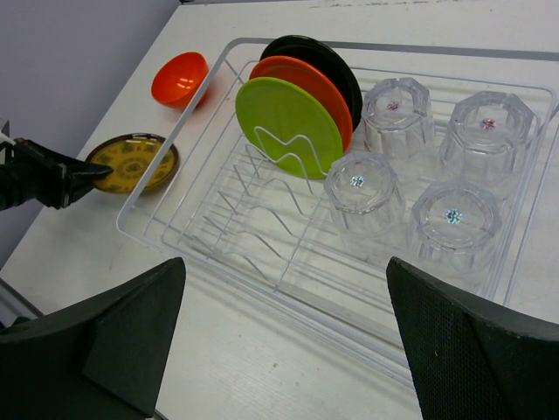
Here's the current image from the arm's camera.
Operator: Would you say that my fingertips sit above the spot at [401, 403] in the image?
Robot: yes
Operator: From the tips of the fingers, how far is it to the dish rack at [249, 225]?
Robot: 333 millimeters
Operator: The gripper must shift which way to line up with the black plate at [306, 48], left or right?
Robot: right
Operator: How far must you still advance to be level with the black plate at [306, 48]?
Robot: 301 millimeters
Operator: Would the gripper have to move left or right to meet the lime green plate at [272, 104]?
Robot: left
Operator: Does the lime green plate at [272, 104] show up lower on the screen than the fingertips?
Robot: no
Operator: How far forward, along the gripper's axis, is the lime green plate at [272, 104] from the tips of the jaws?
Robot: 265 millimeters
